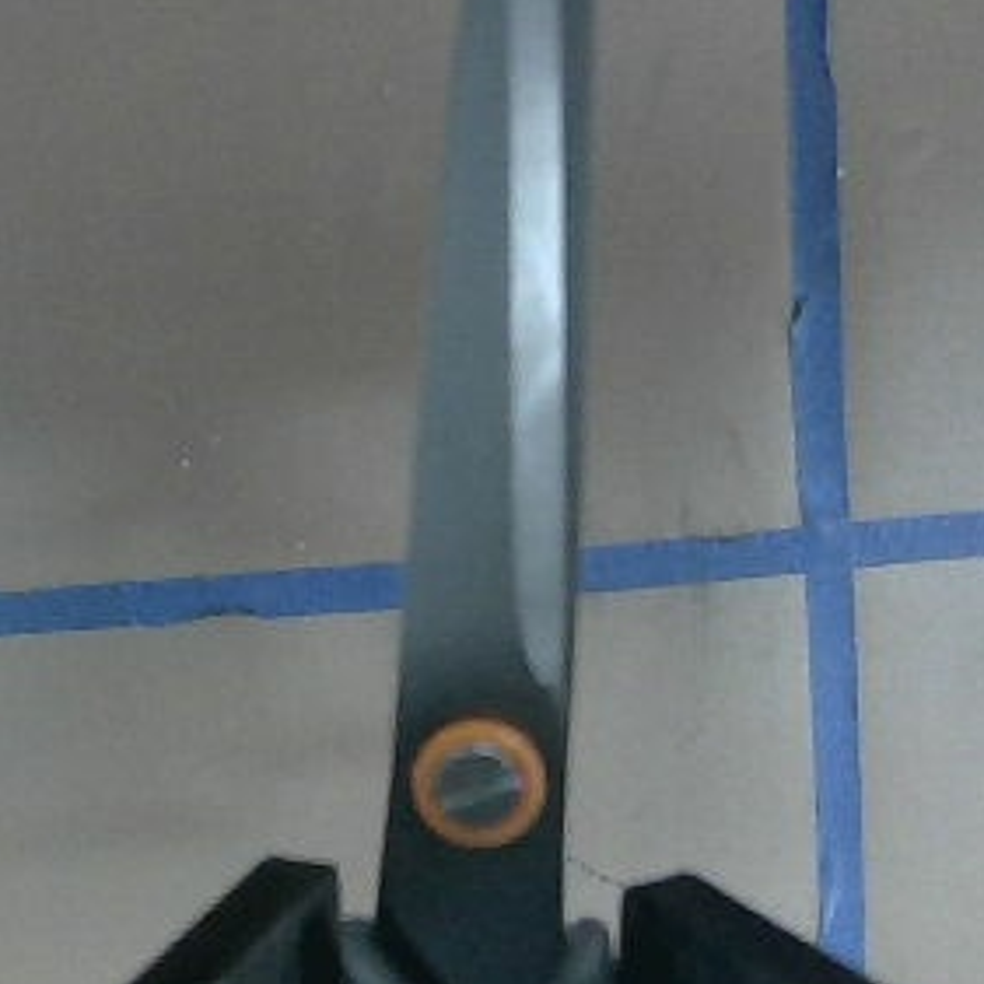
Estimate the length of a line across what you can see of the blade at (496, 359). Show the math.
Physical span ~ 1.3 cm
Endpoints: (430, 357), (577, 362)
Span in the image = sqrt((577 - 430)**2 + (362 - 357)**2) = 147 px
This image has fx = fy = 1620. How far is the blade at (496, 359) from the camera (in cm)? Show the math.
Depth = focal length * physical span / span in the image = 1620 * 1.3 / 147 = 14.3 cm
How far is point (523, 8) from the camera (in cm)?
13.7
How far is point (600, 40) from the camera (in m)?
0.314
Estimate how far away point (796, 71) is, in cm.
31.8
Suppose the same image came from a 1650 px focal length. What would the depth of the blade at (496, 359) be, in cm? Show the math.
Depth = focal length * physical span / span in the image = 1650 * 1.3 / 147 = 14.6 cm
